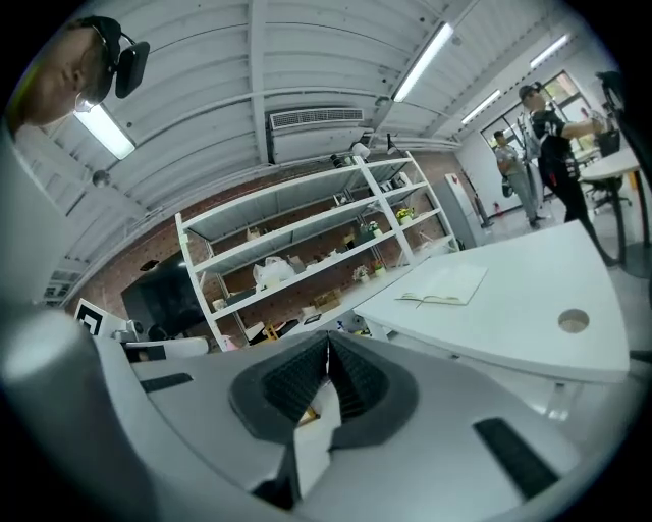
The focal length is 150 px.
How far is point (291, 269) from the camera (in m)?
1.371
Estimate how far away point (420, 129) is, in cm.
273.0
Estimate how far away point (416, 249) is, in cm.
210.9
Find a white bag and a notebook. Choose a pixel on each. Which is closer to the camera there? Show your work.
White bag: pixel (277, 269), depth ≈ 125.2 cm
Notebook: pixel (453, 285), depth ≈ 41.3 cm
Compare the depths: 41.3 < 125.2
Closer to the camera: notebook
